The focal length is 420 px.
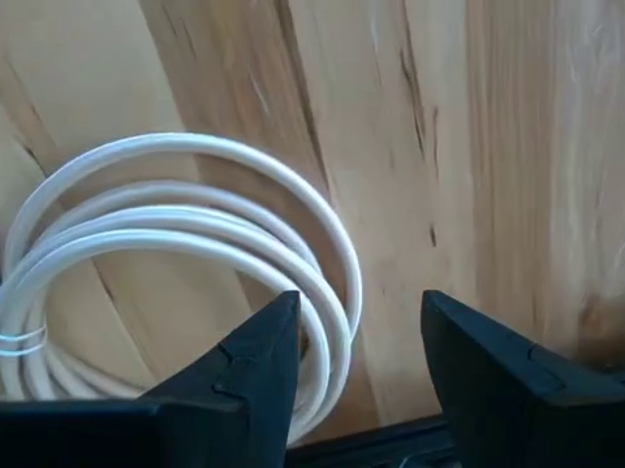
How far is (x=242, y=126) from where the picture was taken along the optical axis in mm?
159

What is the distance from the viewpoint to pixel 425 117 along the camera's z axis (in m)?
0.16

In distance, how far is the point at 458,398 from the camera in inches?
3.26

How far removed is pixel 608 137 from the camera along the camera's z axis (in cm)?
16.6

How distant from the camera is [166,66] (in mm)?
148

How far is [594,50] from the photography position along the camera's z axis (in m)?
0.15

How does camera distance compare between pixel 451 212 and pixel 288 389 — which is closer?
pixel 288 389

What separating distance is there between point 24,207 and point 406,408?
0.671 feet

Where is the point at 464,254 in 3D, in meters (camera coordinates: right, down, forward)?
(0.069, 0.009, 0.189)

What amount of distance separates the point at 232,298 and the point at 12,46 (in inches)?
4.83

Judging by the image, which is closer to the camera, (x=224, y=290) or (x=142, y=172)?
(x=142, y=172)

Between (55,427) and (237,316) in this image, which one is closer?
(55,427)

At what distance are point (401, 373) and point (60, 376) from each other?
164 mm

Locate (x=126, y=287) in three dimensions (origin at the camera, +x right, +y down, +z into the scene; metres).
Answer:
(-0.082, 0.024, 0.189)

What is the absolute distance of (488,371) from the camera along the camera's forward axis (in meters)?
0.07

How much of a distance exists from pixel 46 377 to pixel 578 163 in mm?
247

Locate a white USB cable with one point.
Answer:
[177,261]

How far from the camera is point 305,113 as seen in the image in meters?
0.16
